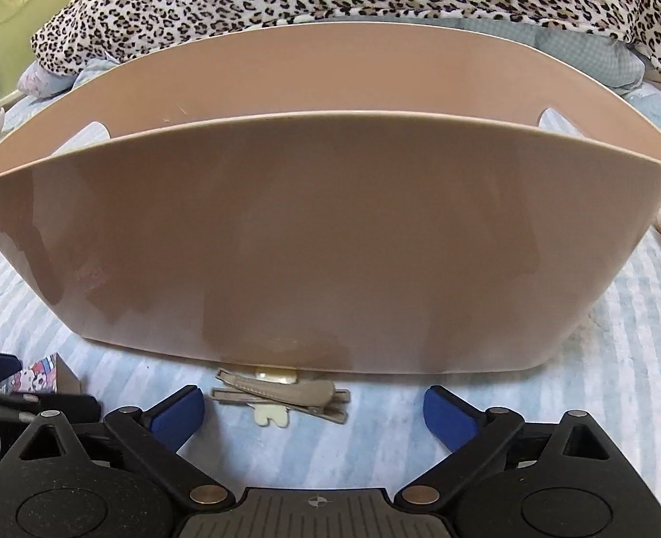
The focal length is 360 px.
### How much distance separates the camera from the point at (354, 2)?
It's roughly 48.3 centimeters from the lens.

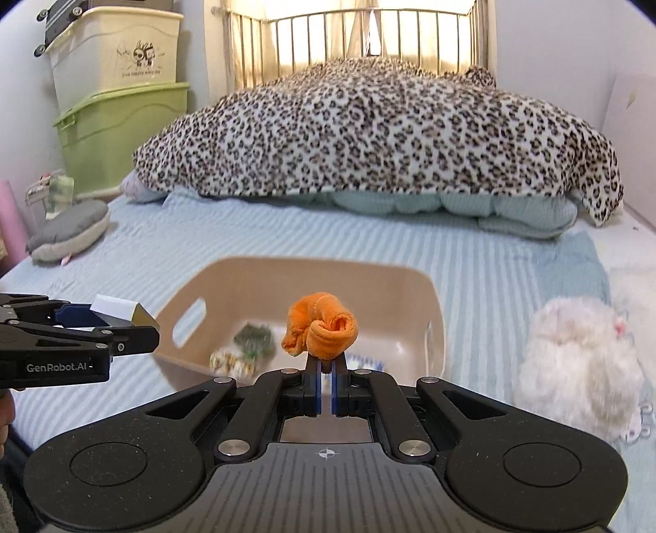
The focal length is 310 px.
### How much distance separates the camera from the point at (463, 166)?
It's roughly 59.6 centimeters from the lens.

